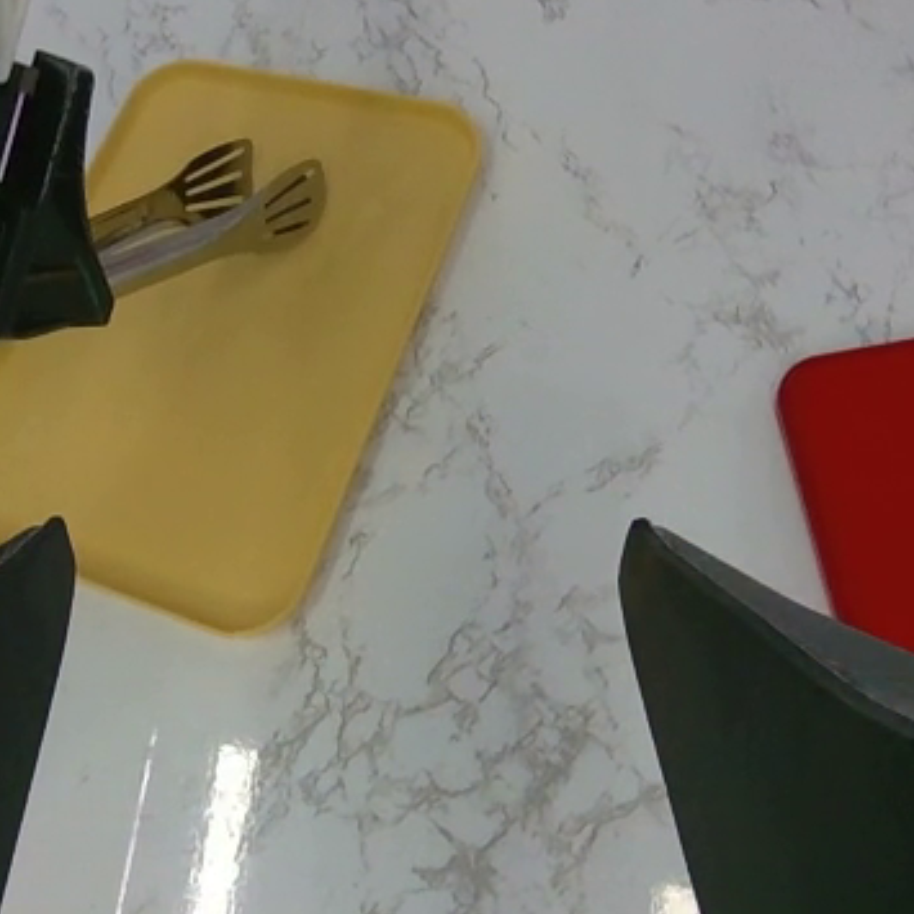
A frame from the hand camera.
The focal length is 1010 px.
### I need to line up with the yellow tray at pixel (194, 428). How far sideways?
left by 3.0 in

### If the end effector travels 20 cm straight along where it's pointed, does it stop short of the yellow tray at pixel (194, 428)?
yep

